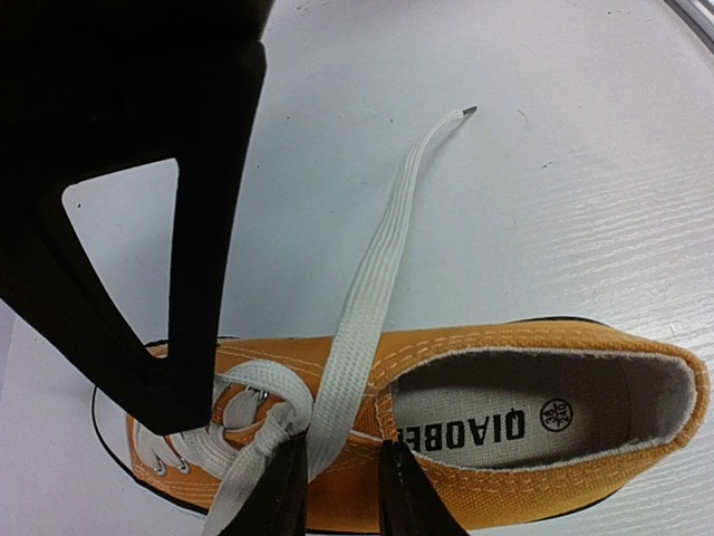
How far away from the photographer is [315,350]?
4.33 inches

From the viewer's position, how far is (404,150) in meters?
0.20

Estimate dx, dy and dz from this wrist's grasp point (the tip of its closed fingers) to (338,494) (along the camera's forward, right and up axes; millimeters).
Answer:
(7, -3, -19)

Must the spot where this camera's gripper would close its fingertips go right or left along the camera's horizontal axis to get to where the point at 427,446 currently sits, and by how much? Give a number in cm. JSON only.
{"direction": "right", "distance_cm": 2.8}

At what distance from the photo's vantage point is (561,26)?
18.7cm

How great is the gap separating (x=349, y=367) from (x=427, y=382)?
0.04m

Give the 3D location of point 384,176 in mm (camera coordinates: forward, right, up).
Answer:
(194, 19, 44)

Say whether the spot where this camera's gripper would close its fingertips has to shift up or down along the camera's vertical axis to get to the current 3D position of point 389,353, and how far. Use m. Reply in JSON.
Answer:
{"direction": "up", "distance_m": 0.029}

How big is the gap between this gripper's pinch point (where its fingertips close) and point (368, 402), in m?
0.02

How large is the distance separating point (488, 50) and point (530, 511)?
0.774ft

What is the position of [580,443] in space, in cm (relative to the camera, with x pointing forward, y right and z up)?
(9.6, 7.4, -5.8)

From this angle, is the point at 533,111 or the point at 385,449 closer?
the point at 385,449

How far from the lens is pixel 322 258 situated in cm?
18.9

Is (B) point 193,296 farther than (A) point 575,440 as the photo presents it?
No

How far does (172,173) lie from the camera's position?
0.28 metres

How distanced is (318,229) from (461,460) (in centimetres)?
13.1

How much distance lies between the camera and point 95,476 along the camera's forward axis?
19.7 cm

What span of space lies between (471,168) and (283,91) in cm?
16.2

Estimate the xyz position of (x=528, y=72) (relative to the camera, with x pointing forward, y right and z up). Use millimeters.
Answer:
(184, 105, 109)

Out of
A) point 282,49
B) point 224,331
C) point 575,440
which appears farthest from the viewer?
point 282,49

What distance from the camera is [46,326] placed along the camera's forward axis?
0.06m

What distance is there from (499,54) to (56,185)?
234 millimetres

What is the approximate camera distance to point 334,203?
0.656 ft

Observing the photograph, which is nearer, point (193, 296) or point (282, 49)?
point (193, 296)

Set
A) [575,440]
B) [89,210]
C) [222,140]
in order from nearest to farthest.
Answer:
[222,140], [575,440], [89,210]

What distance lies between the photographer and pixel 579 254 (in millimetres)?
138

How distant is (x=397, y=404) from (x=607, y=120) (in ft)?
0.56
